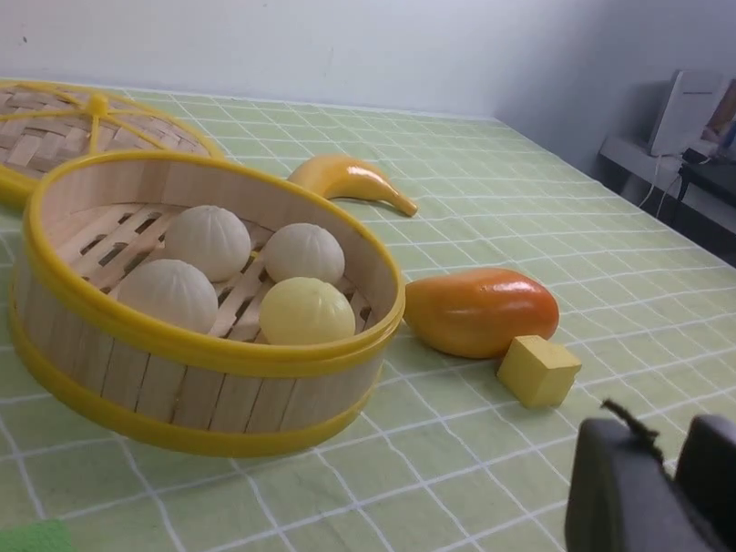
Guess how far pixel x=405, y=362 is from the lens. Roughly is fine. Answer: 21 inches
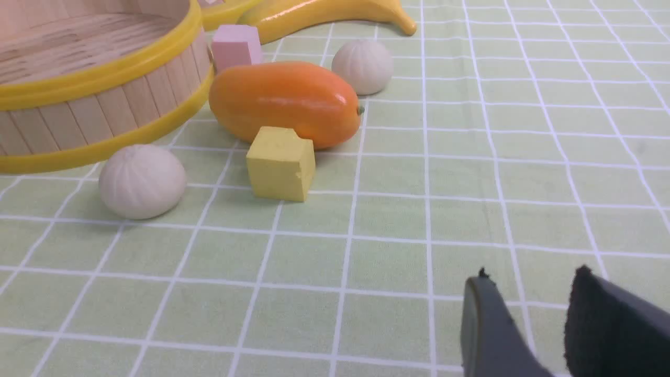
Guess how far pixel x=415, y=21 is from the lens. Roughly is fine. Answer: 20 inches
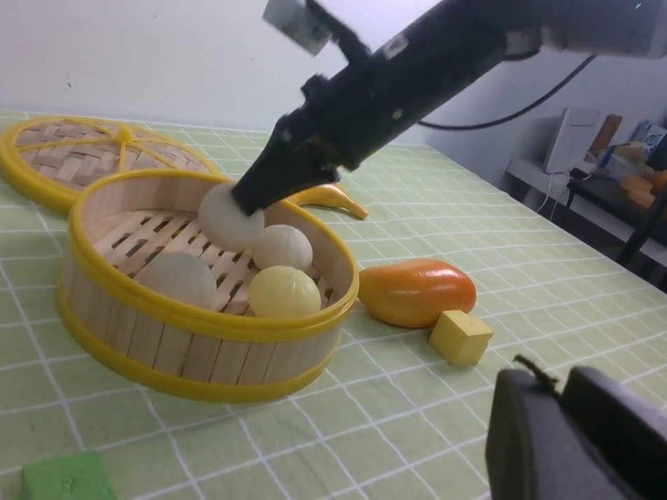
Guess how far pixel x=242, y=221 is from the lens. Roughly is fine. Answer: 19 inches
